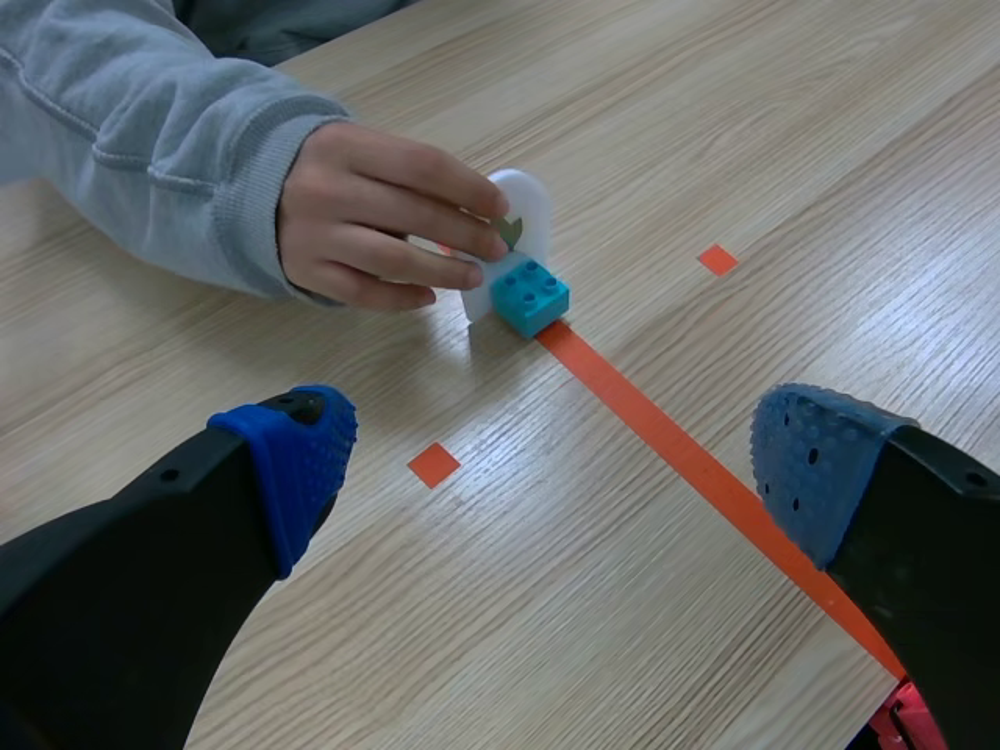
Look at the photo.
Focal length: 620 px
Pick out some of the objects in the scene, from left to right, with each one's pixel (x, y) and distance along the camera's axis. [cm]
- red object: [435, 463]; 32.0 cm
- teal toy brick: [528, 297]; 34.4 cm
- red object: [716, 258]; 38.4 cm
- red object: [717, 485]; 30.6 cm

